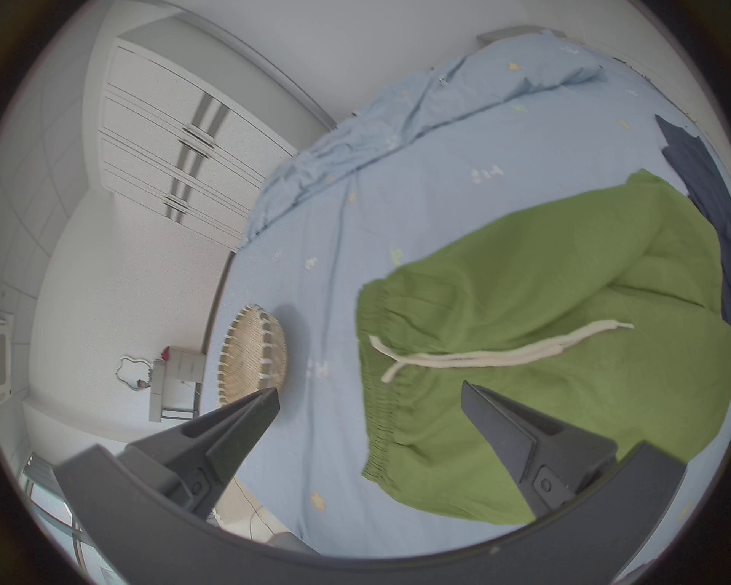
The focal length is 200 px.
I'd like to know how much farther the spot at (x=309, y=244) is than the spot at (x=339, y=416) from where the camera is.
by 0.225 meters
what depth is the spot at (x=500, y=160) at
Maybe 0.243 meters.
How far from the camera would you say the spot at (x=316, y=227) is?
Its depth is about 0.505 meters.
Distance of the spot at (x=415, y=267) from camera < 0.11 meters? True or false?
false
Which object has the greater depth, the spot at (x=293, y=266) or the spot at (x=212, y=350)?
Probably the spot at (x=212, y=350).
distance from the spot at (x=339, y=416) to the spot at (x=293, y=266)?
Looks like 0.381 meters.
